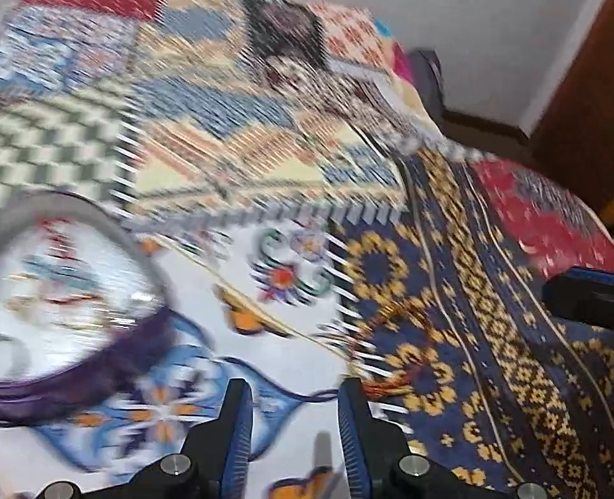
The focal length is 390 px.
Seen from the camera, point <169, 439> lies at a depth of 129 millimetres.
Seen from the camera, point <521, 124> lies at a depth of 1995 millimetres.
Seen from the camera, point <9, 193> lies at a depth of 177 millimetres.
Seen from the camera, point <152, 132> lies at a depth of 225 millimetres.
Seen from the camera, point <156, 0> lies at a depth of 529 millimetres.
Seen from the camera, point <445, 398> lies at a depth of 181 millimetres.
